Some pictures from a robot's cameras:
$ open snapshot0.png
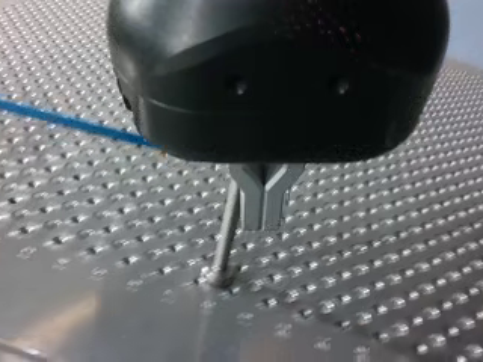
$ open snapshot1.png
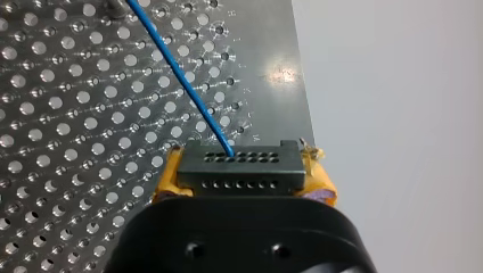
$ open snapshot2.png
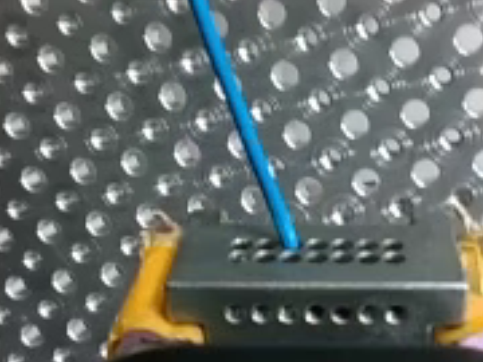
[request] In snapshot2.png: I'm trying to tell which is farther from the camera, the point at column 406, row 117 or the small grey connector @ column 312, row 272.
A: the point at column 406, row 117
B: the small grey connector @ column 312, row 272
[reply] A: the point at column 406, row 117
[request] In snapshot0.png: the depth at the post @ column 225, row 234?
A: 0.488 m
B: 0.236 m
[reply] B: 0.236 m
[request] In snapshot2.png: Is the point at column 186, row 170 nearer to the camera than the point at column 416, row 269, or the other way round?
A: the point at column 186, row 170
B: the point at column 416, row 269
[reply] B: the point at column 416, row 269
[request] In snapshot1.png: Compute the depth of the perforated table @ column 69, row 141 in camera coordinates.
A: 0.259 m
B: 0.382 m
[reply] A: 0.259 m
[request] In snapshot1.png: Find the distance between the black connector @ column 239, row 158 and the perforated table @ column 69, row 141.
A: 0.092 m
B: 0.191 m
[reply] B: 0.191 m
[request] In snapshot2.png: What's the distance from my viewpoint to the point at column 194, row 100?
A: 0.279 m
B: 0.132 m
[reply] A: 0.279 m
